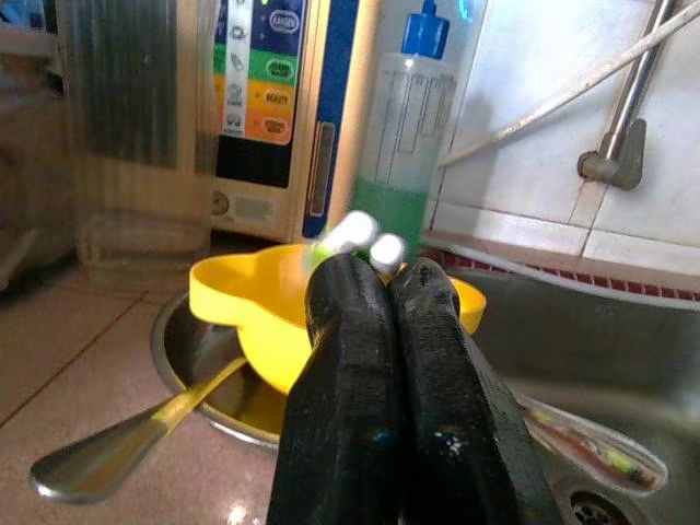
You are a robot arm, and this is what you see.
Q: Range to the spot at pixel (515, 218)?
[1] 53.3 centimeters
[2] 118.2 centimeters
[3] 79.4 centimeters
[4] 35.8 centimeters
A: 1
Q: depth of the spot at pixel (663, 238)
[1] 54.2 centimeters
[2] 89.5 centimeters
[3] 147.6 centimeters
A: 1
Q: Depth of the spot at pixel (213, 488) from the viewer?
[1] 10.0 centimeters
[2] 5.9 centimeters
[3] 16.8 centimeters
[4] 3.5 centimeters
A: 3
